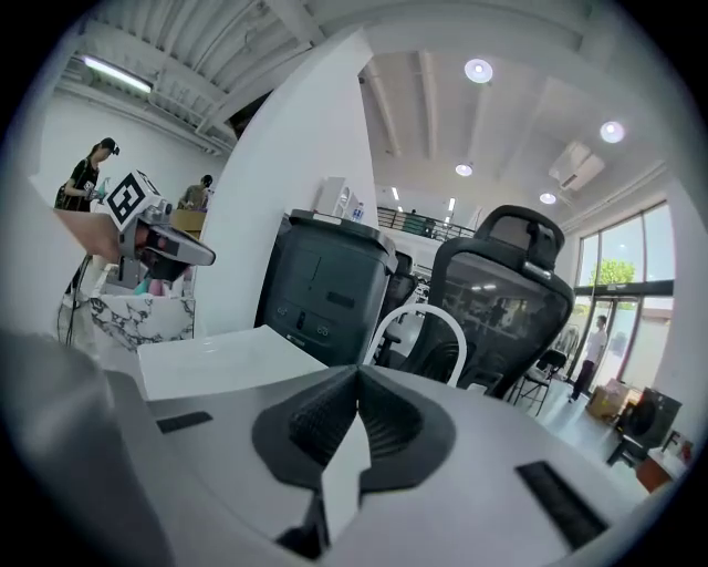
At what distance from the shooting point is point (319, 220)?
662mm

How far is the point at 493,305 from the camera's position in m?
0.377

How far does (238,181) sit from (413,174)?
639.0cm

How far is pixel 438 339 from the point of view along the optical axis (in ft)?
1.567

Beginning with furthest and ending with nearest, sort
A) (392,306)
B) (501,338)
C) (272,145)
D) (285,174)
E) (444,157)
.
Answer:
(444,157) > (392,306) > (285,174) > (272,145) > (501,338)

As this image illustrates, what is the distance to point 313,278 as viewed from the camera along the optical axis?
28.51 inches

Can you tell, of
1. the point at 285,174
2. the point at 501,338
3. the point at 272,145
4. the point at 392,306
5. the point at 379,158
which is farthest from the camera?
the point at 379,158

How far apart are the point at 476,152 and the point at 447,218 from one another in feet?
8.266

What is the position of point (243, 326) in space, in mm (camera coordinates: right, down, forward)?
(-548, 203, 703)

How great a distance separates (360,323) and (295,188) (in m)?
0.703

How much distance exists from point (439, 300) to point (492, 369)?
276 mm

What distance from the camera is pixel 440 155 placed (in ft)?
14.068

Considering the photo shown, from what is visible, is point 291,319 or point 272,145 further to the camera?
point 291,319

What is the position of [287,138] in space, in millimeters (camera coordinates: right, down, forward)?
(-300, -619, 546)

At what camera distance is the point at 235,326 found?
2.164ft

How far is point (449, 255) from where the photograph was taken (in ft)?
1.353

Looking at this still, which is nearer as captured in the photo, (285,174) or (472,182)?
(285,174)

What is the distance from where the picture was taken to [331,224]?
654mm

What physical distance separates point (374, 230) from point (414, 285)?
85.1cm

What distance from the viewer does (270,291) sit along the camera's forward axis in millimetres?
794

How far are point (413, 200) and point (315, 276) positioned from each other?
252.27 inches

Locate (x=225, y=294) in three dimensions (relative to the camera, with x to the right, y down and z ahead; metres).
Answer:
(-0.542, 0.041, 0.578)

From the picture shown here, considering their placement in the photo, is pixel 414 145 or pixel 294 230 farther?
pixel 414 145
